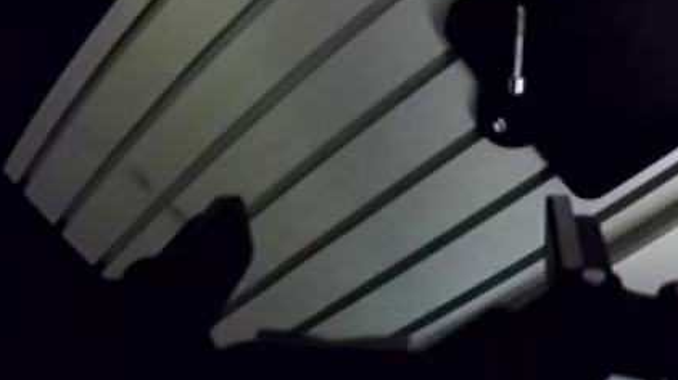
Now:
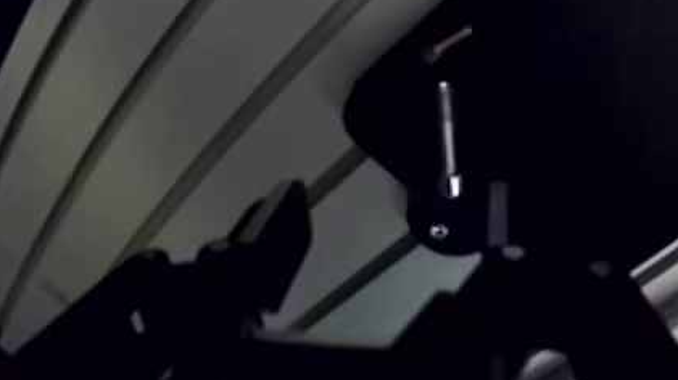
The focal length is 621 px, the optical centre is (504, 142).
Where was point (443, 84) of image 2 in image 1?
[520, 8]
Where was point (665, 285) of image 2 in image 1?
[666, 195]
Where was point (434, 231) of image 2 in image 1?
[496, 124]
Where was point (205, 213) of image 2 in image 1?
[307, 102]
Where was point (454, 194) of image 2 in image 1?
[518, 91]
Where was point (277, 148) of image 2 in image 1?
[382, 50]
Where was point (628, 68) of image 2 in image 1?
[652, 11]
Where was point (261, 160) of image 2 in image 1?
[366, 58]
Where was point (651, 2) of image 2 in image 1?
out of view
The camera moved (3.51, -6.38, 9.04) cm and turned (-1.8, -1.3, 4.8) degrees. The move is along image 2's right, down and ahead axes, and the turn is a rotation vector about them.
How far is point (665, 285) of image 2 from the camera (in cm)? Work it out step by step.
Match in image 1: (666, 195)
Lens distortion: too large to triangulate
Depth by eye ≈ 32.0 cm
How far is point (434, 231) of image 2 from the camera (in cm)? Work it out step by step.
Match in image 1: (496, 124)
Lens distortion: small
With the camera's turn undone = (496, 124) rotated by (1.8, 1.3, -4.8) degrees = (508, 105)
Parallax in y = 105 − 231 = -126 px
Pixels from centre = 105 − 142 = -37 px
Depth = (focal length × move down − pixels from centre × move ahead) ÷ parallax = (621 × (-6.38) − (-37) × 9.04) ÷ (-126) = (-3961.98 − (-334.48)) ÷ (-126) = -3627.5 ÷ (-126) = 28.8 cm
